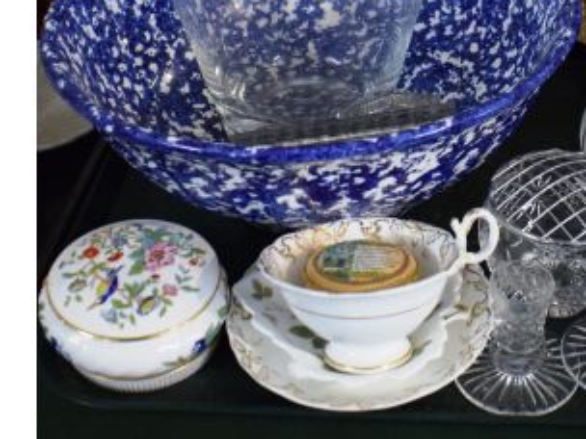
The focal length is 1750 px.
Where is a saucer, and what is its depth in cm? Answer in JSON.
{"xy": [351, 387], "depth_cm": 98.0}
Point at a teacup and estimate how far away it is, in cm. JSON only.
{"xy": [384, 309], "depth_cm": 95.8}
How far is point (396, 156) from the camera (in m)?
0.996
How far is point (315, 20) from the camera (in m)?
1.164
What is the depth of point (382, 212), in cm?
105.0
